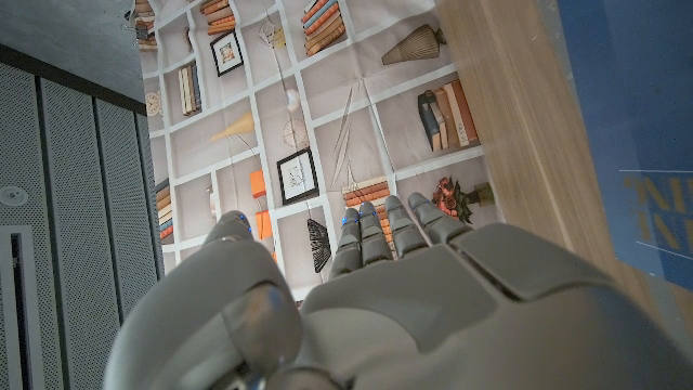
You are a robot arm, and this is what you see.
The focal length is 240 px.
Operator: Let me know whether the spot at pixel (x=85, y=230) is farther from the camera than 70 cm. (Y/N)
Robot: Y
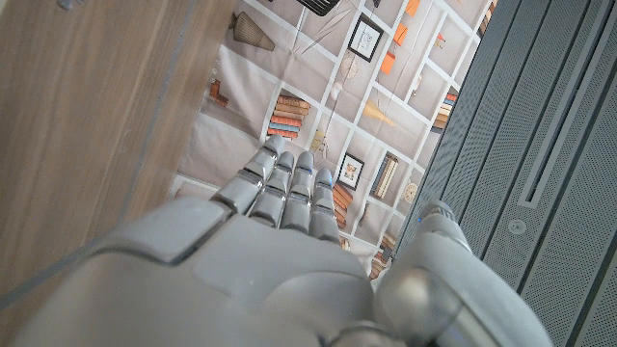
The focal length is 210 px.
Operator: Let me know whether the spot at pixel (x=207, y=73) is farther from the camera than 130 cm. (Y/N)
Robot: N
